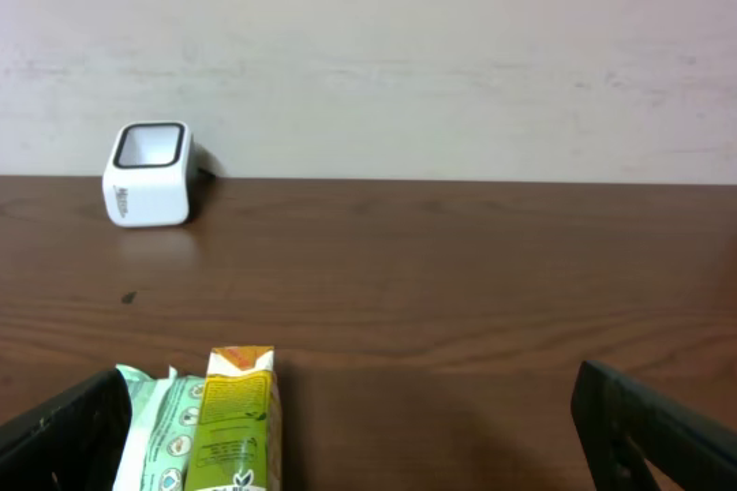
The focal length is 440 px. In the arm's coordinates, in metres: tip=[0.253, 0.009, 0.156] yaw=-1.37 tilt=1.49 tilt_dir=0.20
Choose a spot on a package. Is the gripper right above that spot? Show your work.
Package: at (235, 450)
Spot straight below the gripper: below the image
Gap right in the image ≈ -0.051 m
Gap up in the image ≈ 0.062 m
Image right, in the arm's axes = (cos(yaw), sin(yaw)) = (cos(-1.37), sin(-1.37)) = (0.199, -0.980)
Image up, in the arm's axes = (-sin(yaw), cos(yaw)) = (0.980, 0.199)
Move = gap right × image right + gap up × image up = -0.051 × (0.199, -0.980) + 0.062 × (0.980, 0.199) = (0.051, 0.062) m
New position = tip + move = (0.253, 0.009) + (0.051, 0.062) = (0.304, 0.071) m
Length of the move = √(0.051² + 0.062²) = 0.080 m
Lined up (within 0.02 m)? 0.080 ≥ 0.02, so no
